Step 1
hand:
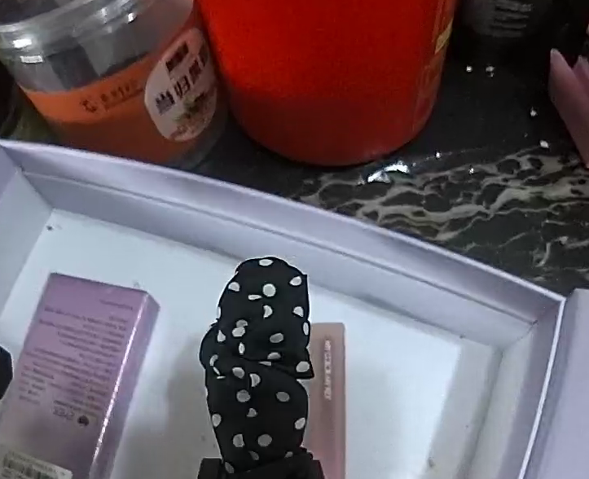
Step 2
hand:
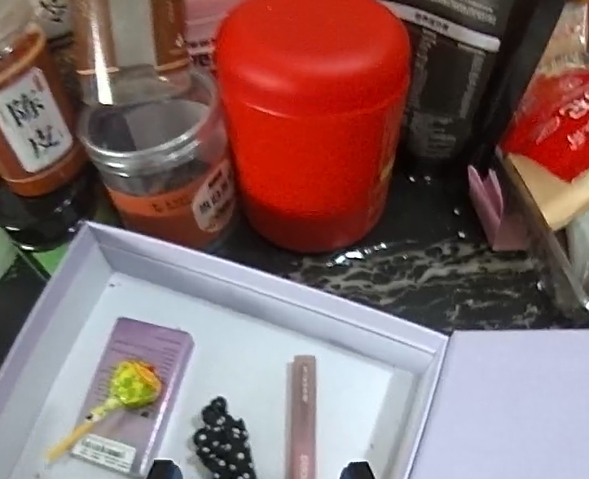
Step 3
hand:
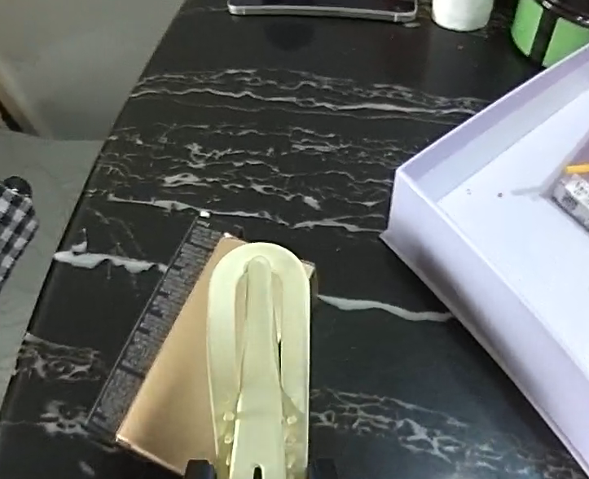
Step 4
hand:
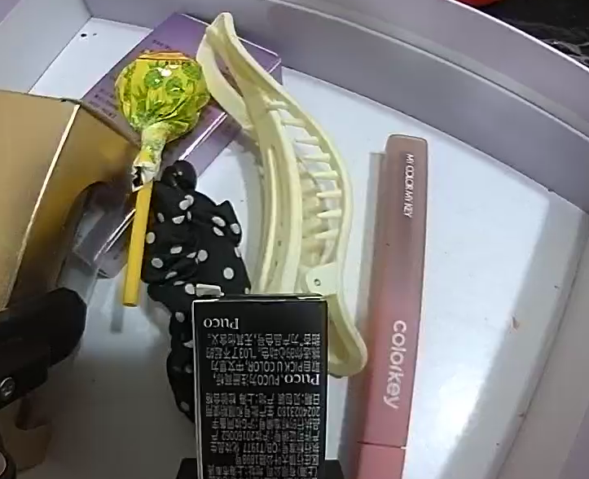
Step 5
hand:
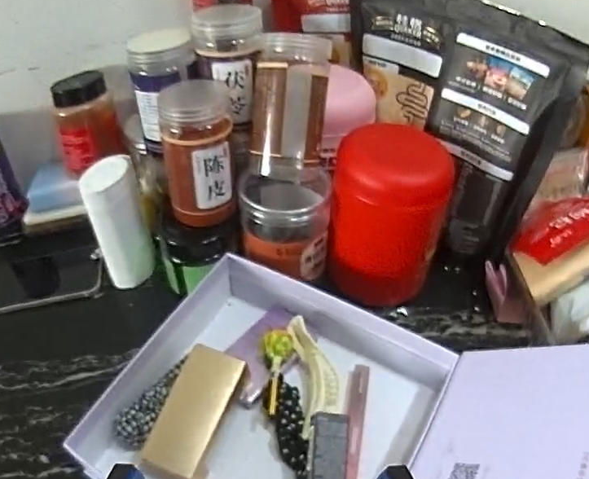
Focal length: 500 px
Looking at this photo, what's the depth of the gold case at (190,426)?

33 cm.

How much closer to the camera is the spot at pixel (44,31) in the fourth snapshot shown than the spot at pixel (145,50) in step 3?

47 cm.

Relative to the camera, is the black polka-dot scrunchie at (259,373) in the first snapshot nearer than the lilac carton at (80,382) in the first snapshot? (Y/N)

Y.

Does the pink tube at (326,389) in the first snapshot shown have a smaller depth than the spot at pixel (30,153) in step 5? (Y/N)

Y.

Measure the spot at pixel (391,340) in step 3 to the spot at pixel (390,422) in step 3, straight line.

4 cm.

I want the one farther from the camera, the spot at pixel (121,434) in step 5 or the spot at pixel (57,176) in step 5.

The spot at pixel (57,176) in step 5.

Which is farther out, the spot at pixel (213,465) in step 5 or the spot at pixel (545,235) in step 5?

The spot at pixel (545,235) in step 5.

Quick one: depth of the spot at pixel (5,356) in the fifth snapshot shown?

43 cm.

